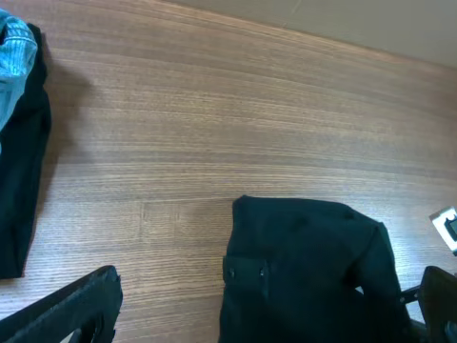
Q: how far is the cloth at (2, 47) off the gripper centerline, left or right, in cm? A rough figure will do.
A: 22 centimetres to the left
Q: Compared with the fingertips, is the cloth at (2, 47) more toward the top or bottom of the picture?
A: top
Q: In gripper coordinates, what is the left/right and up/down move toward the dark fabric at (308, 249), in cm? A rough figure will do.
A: 4 centimetres to the right, 18 centimetres down
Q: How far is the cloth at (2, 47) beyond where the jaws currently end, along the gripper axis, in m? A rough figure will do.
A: 0.20 metres
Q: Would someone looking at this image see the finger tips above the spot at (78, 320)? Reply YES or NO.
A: YES
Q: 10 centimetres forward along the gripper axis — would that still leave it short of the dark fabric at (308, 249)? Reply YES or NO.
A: YES
